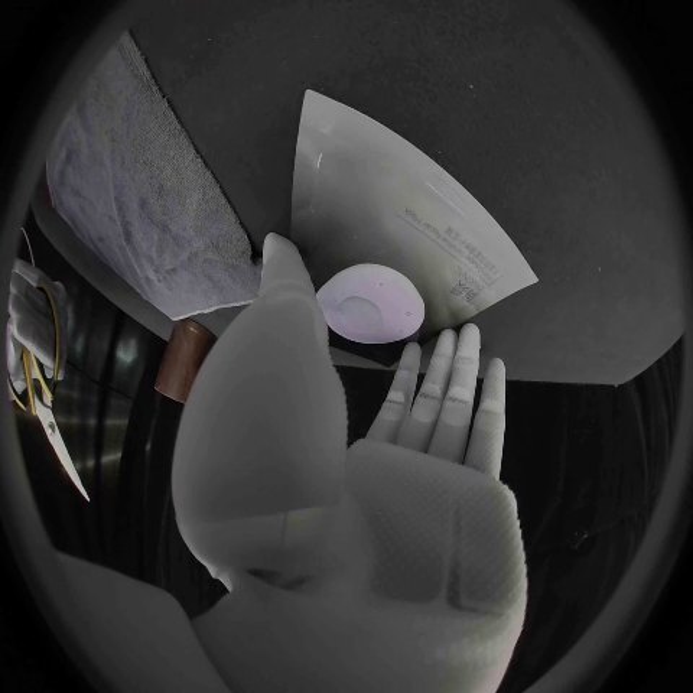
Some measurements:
1. Camera-to-point (254, 173) range?
Roughly 7.5 cm.
2. Looking at this photo, what's the depth of point (214, 243)?
That's 11.1 cm.
3. closer one? point (208, 251) / point (413, 176)
Closer: point (413, 176)
4. the depth at point (335, 272)?
Close to 12.6 cm.
5. How far back from the lens is point (223, 289)?
It's about 16.5 cm away.
6. Determine the distance from point (223, 289) to point (335, 272).
Approximately 12.2 cm.
